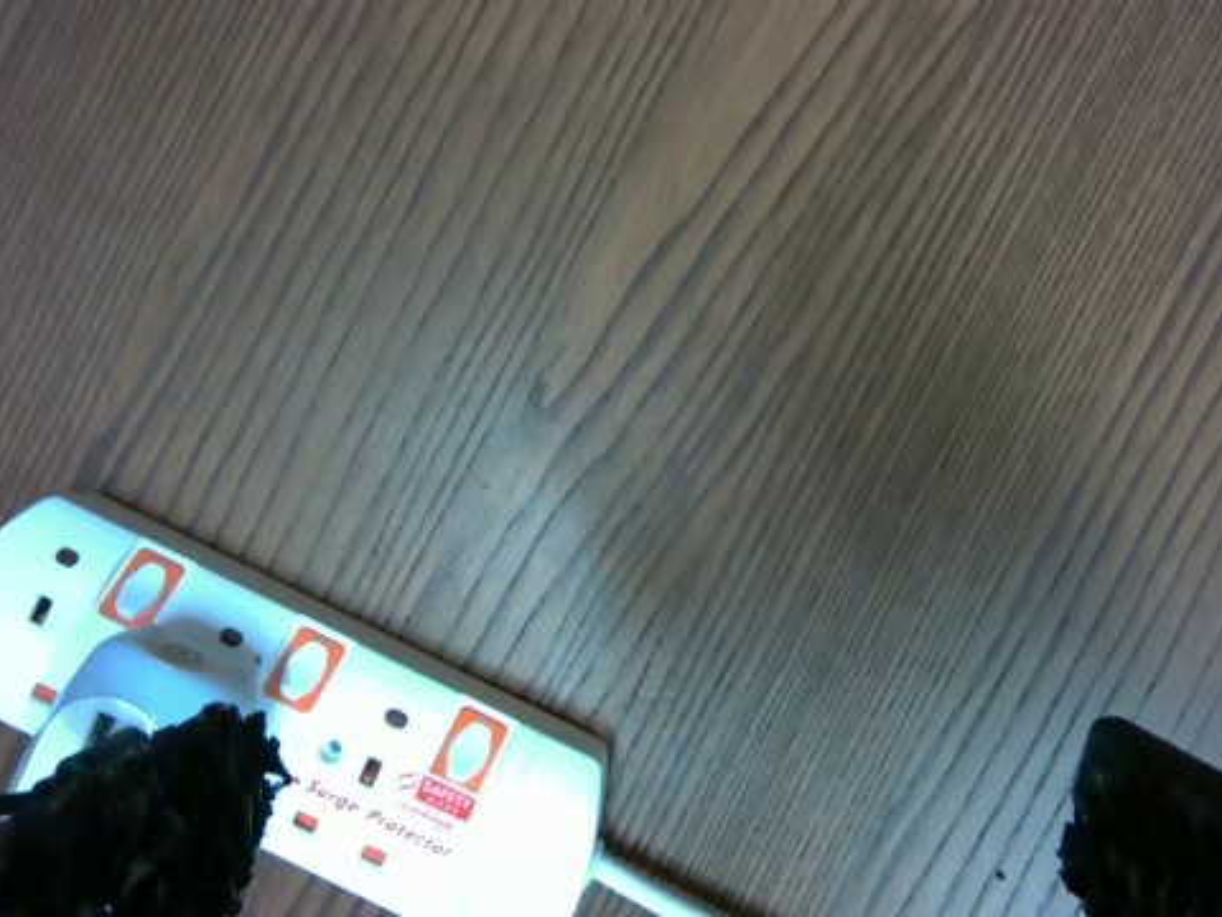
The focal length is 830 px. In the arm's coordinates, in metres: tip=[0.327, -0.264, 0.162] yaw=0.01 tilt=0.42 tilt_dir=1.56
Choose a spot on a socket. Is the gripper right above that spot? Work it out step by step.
Socket: at (118, 658)
Going straight down, the gripper lands at: (677, 559)
Error right in the picture ≈ -0.143 m
Error up in the picture ≈ -0.021 m
Picture right, in the arm's axes = (cos(yaw), sin(yaw)) = (cos(0.01), sin(0.01)) = (1.000, 0.010)
Picture up, in the arm's axes = (-sin(yaw), cos(yaw)) = (-0.010, 1.000)
Move = error right · picture right + error up · picture up = -0.143 · (1.000, 0.010) + (-0.021) · (-0.010, 1.000) = (-0.143, -0.022) m
New position = tip + move = (0.327, -0.264) + (-0.143, -0.022) = (0.184, -0.286) m
Distance to move = √((-0.143)² + (-0.022)²) = 0.145 m
Lined up (within 0.02 m)? 0.145 ≥ 0.02, so no
